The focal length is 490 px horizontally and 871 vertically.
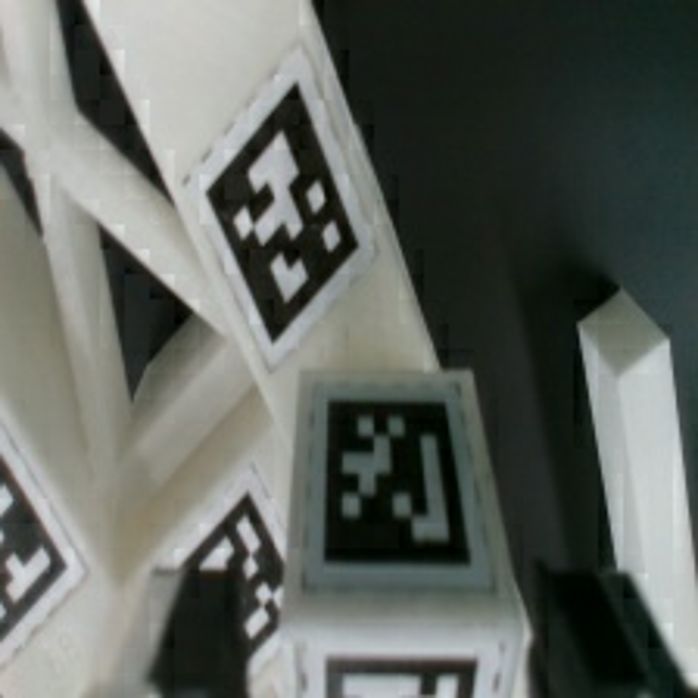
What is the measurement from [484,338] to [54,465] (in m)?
0.163

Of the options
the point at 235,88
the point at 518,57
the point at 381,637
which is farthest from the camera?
the point at 518,57

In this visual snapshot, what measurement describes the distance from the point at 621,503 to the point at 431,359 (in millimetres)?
157

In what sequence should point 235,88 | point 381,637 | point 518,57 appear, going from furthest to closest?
point 518,57 → point 235,88 → point 381,637

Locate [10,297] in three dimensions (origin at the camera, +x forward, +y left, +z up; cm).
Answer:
(10.4, 7.2, 0.5)

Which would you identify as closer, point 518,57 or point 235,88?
point 235,88

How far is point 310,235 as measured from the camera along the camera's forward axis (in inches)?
3.70

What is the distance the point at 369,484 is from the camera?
0.249ft

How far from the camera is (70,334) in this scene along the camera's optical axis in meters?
0.102

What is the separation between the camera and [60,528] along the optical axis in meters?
0.102

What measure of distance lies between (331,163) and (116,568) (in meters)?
0.069

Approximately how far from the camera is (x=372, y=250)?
95 millimetres

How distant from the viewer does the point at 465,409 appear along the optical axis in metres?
0.077

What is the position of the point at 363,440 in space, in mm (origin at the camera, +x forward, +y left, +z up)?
(81, -1, -9)

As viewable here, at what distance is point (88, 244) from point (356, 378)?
0.201 feet

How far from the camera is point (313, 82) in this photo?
0.088 m

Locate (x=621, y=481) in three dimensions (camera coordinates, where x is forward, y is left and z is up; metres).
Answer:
(0.210, -0.114, -0.033)

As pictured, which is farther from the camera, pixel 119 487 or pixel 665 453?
pixel 665 453

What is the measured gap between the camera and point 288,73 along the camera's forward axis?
8.7cm

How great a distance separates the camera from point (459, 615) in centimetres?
6.1

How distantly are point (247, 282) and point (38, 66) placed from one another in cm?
4.5

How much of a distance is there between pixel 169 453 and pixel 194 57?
0.165ft
